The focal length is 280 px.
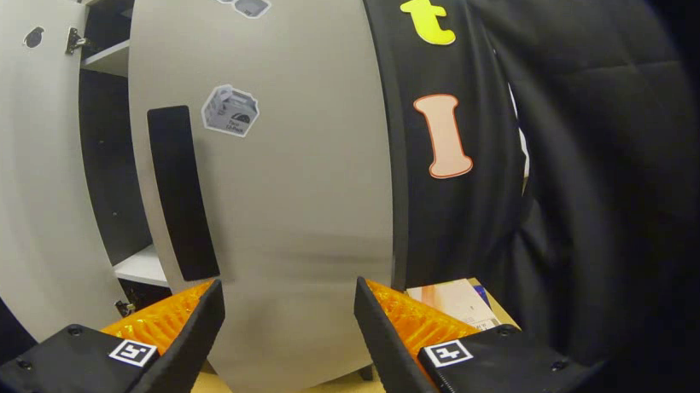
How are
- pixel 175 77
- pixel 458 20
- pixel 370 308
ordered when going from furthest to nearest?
1. pixel 458 20
2. pixel 175 77
3. pixel 370 308

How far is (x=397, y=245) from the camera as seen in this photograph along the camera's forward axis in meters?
0.308

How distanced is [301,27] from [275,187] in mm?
182

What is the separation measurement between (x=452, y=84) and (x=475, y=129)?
7.64 inches

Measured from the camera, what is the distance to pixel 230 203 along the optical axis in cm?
24.0

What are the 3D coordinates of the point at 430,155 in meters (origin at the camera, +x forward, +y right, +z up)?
(0.861, 0.270, 0.145)

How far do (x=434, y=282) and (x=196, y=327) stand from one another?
3.181ft

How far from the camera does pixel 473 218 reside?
2.977 feet

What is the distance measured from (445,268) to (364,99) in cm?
86.1

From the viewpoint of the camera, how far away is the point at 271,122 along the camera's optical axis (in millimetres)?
230

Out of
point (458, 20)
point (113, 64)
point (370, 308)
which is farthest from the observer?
point (458, 20)

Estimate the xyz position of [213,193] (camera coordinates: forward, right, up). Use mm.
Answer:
(232, -127, 1)

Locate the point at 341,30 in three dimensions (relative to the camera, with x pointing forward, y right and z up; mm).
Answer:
(223, 0, 185)

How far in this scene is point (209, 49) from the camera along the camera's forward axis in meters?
0.194

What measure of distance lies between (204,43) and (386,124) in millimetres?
202

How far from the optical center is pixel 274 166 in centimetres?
24.2

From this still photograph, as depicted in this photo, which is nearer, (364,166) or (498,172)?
(364,166)

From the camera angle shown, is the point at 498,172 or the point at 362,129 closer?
the point at 362,129

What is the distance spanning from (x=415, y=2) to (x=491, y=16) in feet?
1.049

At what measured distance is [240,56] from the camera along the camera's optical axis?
0.671 feet

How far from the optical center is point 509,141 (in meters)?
0.858

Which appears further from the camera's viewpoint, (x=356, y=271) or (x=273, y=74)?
(x=356, y=271)

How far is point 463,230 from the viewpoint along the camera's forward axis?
0.912 m
